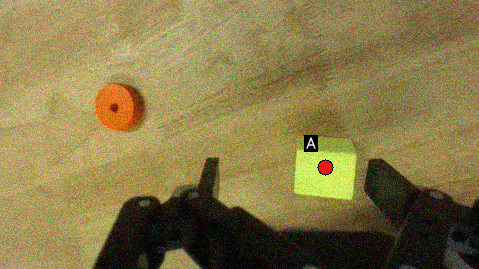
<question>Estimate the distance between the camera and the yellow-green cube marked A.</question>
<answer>16.1 cm</answer>
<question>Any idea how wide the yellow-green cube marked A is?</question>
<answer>3.4 cm</answer>
